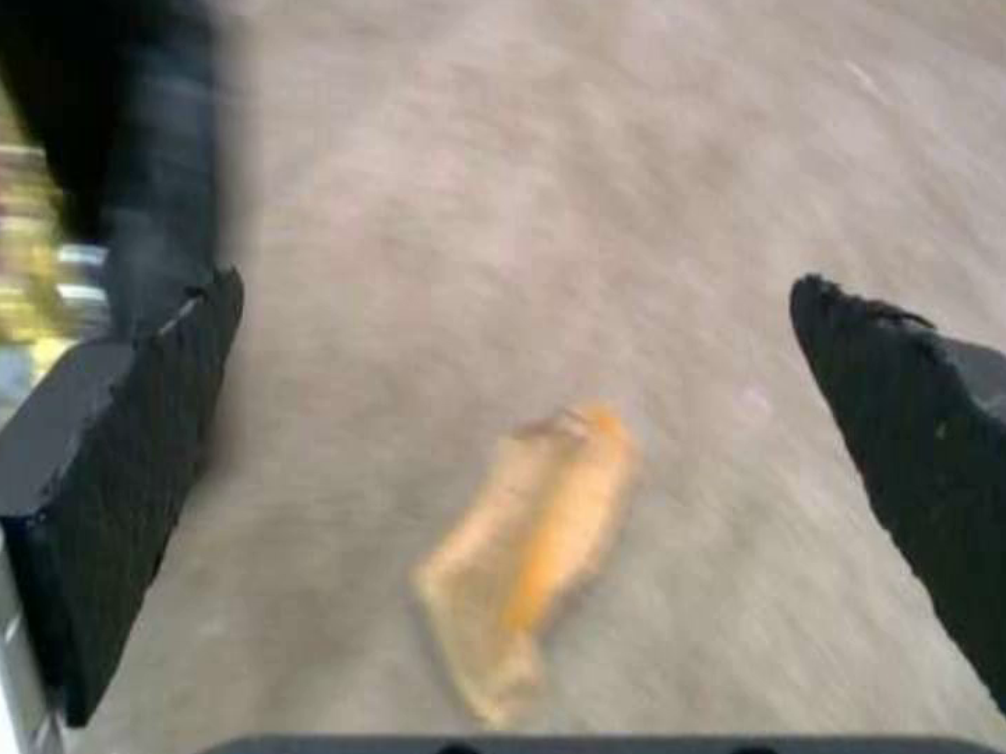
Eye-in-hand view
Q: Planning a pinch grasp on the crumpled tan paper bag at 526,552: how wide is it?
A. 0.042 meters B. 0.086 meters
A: B.
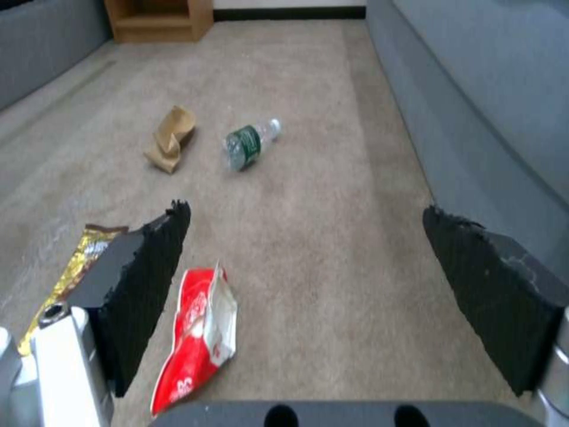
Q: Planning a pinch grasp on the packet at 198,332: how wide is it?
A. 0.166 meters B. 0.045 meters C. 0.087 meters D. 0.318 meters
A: C.
